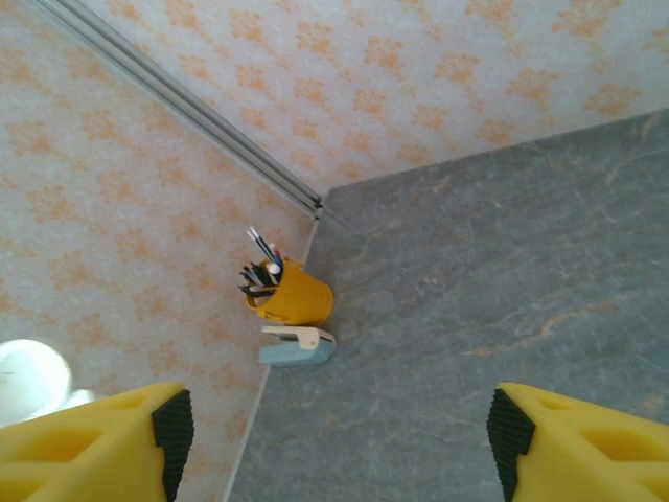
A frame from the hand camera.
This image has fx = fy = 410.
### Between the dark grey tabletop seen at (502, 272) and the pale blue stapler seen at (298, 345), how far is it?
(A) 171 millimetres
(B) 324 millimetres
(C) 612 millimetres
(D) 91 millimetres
(B) 324 millimetres

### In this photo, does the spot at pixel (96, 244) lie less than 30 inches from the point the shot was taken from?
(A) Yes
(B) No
(A) Yes

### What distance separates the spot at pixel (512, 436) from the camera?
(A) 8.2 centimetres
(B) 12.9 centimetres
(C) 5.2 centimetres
(A) 8.2 centimetres

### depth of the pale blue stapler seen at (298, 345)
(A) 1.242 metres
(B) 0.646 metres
(B) 0.646 metres

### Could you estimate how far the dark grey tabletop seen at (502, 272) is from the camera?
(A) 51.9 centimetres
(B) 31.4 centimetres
(A) 51.9 centimetres

